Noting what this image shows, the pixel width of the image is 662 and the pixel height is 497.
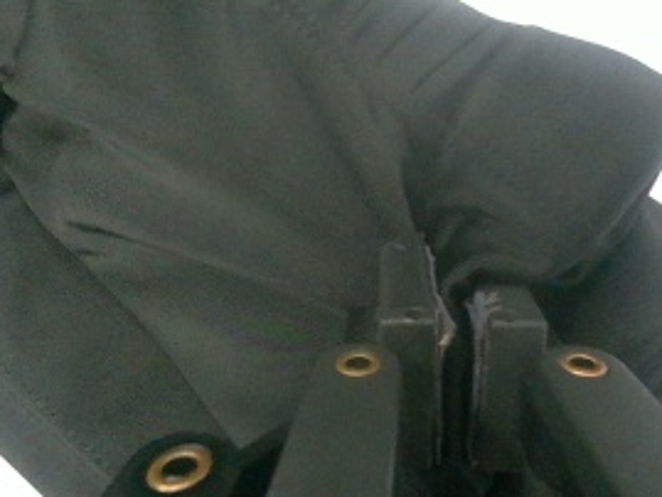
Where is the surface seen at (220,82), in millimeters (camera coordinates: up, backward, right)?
(44, -145, -29)

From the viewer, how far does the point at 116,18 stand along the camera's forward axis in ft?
0.547

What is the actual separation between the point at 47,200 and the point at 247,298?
7.8cm

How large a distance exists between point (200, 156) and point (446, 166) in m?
0.067

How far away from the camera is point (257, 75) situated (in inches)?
5.53

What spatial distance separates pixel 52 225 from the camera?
162 mm

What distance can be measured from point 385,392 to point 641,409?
2.9 cm

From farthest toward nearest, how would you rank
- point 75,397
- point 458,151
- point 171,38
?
point 171,38 → point 75,397 → point 458,151

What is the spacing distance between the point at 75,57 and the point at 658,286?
0.540 ft

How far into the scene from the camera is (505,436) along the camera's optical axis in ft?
0.248

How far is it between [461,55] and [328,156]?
0.122 feet

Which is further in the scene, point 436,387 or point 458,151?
point 458,151

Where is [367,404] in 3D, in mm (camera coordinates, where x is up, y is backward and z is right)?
(-18, -62, 4)

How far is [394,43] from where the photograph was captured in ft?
0.403

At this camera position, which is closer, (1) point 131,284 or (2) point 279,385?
(2) point 279,385

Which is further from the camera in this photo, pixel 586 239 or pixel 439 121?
pixel 439 121

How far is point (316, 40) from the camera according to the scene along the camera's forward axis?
13.3 cm

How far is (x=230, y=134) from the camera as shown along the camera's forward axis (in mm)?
139

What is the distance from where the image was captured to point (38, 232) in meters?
0.165

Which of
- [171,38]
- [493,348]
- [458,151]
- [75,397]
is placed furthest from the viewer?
[171,38]

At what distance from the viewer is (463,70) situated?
0.113 metres

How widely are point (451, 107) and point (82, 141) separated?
4.16 inches

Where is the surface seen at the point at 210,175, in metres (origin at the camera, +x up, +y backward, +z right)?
(0.018, -0.139, -0.030)
